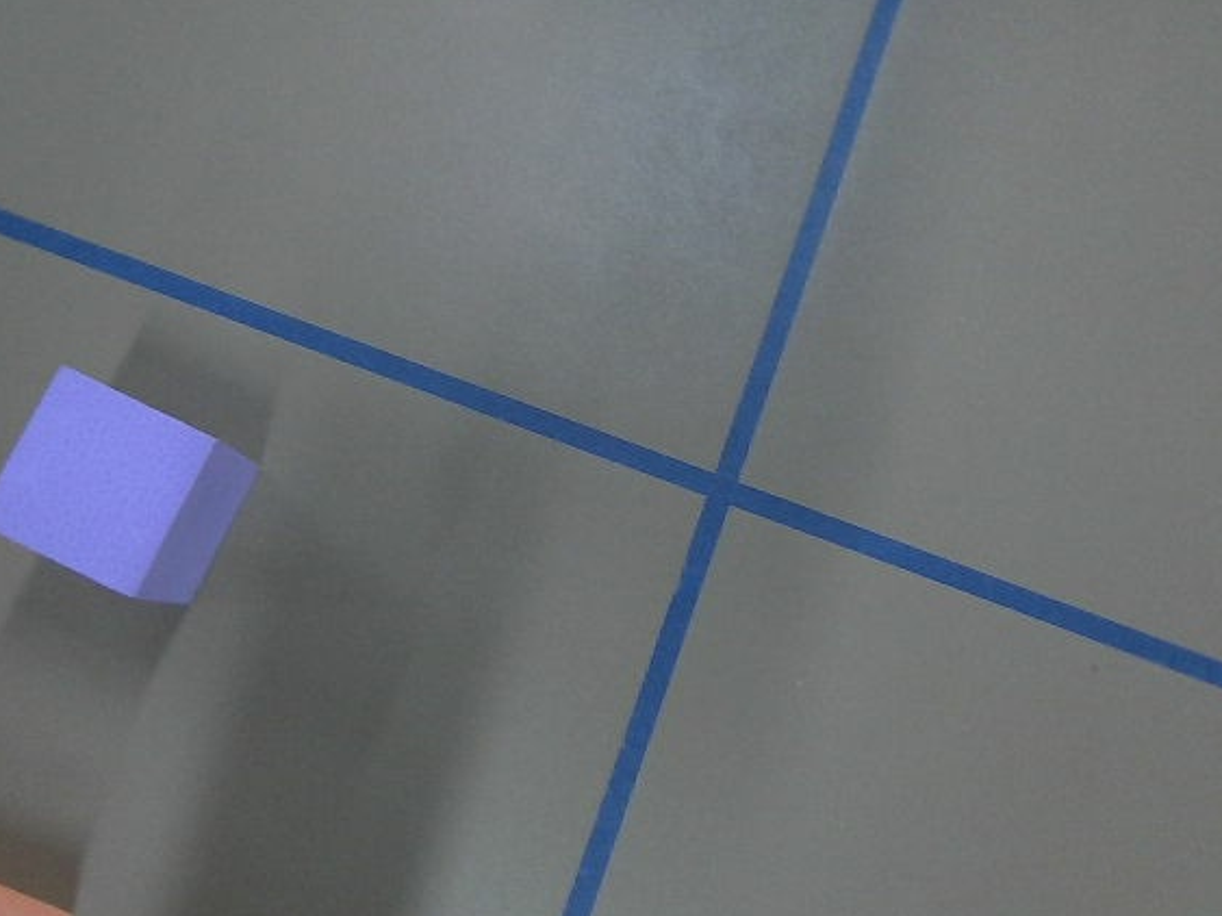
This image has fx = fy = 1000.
In the real world, how wide is the purple block near (x=113, y=489)? 8.0cm
Please tell me the depth of the purple block near (x=113, y=489) as seen from the camera. 34.0cm
